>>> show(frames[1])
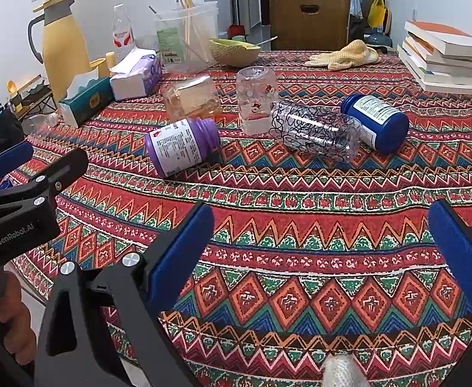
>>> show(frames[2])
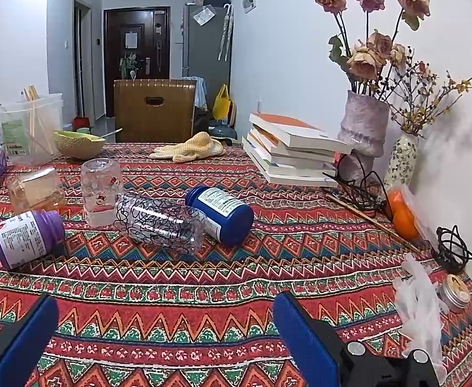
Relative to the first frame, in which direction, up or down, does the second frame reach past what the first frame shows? Up
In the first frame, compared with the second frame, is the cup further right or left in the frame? Right
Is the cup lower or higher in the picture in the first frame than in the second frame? Higher
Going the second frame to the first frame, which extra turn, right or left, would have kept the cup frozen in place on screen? Right
